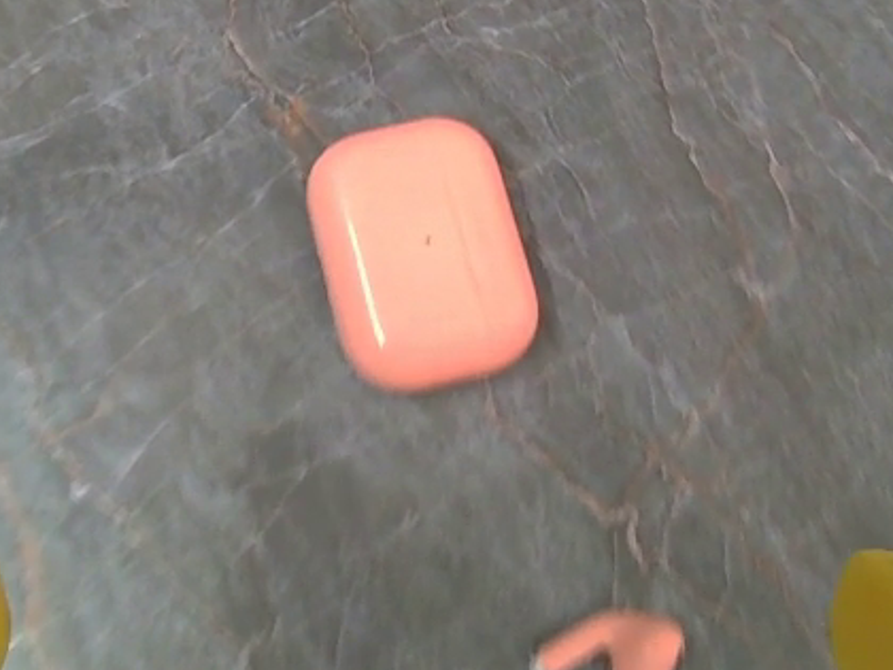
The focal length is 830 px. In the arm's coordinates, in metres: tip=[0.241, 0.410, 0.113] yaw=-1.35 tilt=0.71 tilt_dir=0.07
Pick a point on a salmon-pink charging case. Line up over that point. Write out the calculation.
Salmon-pink charging case: at (411, 211)
Where the gripper would land: (364, 542)
Offset right in the picture ≈ 0.008 m
Offset up in the picture ≈ 0.070 m
Picture right, in the arm's axes = (cos(yaw), sin(yaw)) = (cos(-1.35), sin(-1.35)) = (0.219, -0.976)
Picture up, in the arm's axes = (-sin(yaw), cos(yaw)) = (0.976, 0.219)
Move = offset right × picture right + offset up × picture up = 0.008 × (0.219, -0.976) + 0.070 × (0.976, 0.219) = (0.070, 0.008) m
Goal = tip + move = (0.241, 0.410) + (0.070, 0.008) = (0.311, 0.418) m
Distance to move = √(0.070² + 0.008²) = 0.070 m
Lined up already (within 0.02 m)? 0.070 ≥ 0.02, so no
